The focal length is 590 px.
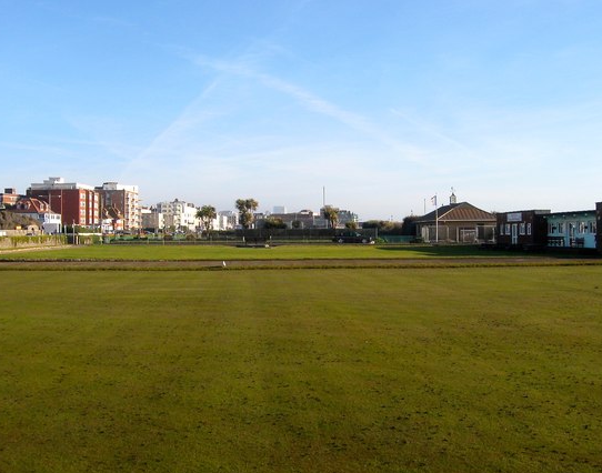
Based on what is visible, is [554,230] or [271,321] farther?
[554,230]

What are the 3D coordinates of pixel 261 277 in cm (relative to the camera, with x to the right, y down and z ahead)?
(-224, 230, 3333)

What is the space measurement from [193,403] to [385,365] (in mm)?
4066

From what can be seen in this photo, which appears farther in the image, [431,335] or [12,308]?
[12,308]

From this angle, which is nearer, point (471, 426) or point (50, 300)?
point (471, 426)

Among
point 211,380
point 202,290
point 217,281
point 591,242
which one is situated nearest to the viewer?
point 211,380

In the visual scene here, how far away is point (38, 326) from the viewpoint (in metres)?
15.8

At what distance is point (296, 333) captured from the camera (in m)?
14.8

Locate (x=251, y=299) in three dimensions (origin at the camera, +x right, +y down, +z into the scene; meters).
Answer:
(-1.88, 2.38, 22.32)

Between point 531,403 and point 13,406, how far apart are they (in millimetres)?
7727

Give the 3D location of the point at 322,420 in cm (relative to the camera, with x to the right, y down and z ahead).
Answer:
(30, 255, 821)

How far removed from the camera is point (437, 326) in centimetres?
1576

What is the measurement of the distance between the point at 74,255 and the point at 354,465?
57423 mm

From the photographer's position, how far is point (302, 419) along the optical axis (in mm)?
8256

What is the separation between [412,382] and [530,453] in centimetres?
320

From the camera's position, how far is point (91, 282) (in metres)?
29.7

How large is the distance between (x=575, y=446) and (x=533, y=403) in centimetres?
170

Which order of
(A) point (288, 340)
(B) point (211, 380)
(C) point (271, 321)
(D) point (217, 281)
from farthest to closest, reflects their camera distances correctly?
1. (D) point (217, 281)
2. (C) point (271, 321)
3. (A) point (288, 340)
4. (B) point (211, 380)

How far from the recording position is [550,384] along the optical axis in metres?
10.0

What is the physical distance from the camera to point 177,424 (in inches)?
315

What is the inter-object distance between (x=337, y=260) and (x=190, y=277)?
59.9ft

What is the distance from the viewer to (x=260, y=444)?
24.0 ft

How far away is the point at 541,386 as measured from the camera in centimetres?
988
